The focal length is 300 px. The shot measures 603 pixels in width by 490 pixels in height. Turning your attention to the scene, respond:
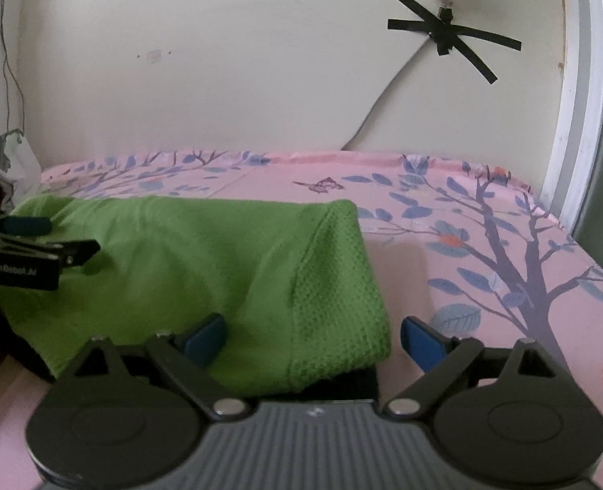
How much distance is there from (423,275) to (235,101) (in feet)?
1.422

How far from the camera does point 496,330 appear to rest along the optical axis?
16.6 centimetres

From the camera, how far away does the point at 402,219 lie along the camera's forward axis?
12.14 inches

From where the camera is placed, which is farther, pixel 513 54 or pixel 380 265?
pixel 513 54

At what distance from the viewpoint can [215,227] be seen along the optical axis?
0.208 metres

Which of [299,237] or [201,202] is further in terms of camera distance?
[201,202]

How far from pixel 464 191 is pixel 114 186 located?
22.57 inches

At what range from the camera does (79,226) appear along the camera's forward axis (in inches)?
9.06

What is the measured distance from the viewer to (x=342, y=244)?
187mm

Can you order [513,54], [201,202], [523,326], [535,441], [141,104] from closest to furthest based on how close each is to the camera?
[535,441], [523,326], [201,202], [513,54], [141,104]

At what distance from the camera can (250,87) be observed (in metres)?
0.461

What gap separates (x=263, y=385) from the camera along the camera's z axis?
113mm

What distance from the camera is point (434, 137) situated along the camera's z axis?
448mm

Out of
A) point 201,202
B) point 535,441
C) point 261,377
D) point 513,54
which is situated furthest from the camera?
point 513,54

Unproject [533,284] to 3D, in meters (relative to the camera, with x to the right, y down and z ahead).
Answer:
(0.202, 0.033, 0.204)

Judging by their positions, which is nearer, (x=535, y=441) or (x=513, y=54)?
(x=535, y=441)

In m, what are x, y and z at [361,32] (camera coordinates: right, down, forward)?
(0.089, -0.339, 0.383)

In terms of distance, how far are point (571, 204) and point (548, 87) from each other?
0.714 feet

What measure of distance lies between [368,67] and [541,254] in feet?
1.211

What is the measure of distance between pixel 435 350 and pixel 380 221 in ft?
0.710

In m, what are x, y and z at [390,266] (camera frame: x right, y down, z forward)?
(0.070, 0.017, 0.231)

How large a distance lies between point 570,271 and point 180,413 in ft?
1.126

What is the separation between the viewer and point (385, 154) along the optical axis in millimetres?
478
